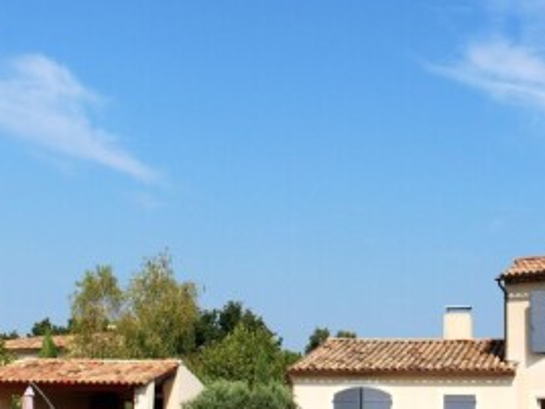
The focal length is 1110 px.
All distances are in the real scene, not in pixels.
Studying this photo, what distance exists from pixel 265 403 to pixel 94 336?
21.1m

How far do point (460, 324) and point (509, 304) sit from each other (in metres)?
3.14

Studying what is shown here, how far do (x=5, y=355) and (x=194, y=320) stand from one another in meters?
8.32

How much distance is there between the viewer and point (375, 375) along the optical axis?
29691mm

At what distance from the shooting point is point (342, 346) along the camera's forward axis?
31.9 m

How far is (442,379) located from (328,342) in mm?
4459

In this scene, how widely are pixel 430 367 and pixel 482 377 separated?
142 cm

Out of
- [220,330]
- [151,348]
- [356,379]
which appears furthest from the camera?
[220,330]

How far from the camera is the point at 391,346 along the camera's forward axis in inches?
1234

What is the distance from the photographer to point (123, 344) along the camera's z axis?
48.0 meters

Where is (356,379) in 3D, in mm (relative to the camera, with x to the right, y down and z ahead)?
(2302, 4777, 29977)

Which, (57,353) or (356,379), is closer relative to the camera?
(356,379)

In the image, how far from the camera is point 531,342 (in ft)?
93.5

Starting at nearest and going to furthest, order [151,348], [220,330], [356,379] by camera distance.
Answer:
1. [356,379]
2. [151,348]
3. [220,330]

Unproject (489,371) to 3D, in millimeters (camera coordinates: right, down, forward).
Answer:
(5688, 4388, 28625)

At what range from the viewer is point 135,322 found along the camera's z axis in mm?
48422

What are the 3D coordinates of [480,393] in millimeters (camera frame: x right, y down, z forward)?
(5512, 5011, 28824)

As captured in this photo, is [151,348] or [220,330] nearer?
[151,348]

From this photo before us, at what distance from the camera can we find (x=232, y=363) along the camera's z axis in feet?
143

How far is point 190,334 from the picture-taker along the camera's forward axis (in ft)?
163

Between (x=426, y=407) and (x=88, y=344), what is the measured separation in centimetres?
2269

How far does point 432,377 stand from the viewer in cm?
2925
